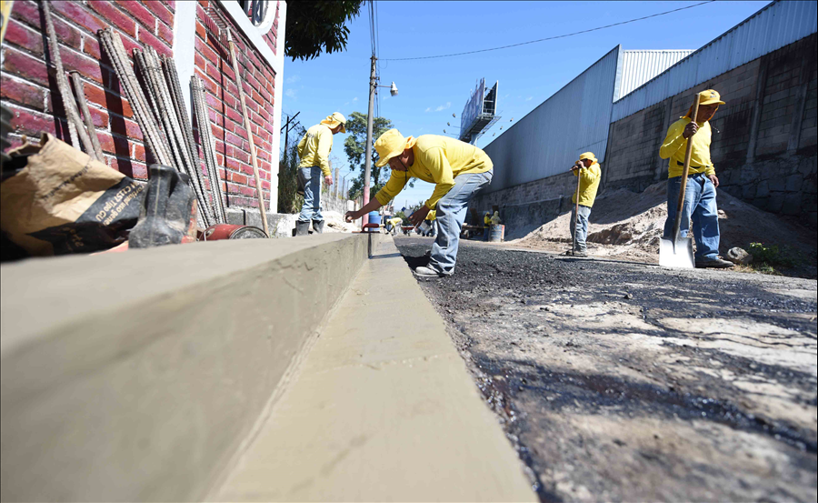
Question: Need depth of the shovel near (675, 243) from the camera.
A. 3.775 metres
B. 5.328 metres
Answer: A

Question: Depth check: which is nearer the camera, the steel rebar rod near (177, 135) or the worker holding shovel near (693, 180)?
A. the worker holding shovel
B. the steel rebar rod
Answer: B

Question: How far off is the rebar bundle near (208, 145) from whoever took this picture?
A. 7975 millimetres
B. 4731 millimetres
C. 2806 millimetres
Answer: C

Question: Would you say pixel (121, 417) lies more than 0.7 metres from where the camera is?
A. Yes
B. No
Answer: A

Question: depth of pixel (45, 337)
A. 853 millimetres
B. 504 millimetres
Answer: A

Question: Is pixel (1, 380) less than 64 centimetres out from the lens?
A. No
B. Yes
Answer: A

